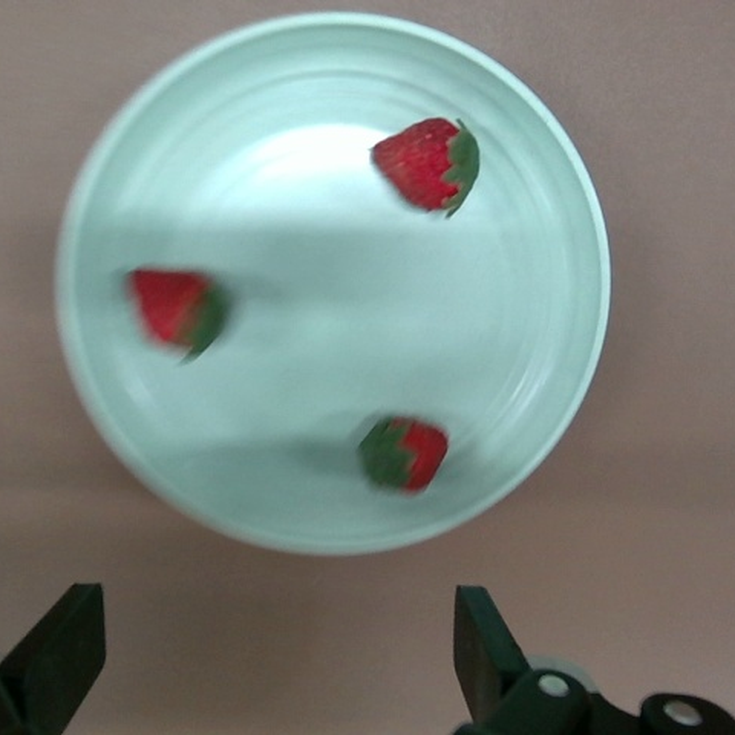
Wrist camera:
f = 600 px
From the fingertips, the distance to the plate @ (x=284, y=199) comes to 14.0 centimeters.
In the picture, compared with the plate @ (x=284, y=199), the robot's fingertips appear lower.
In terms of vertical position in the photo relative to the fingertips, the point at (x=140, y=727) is further down.
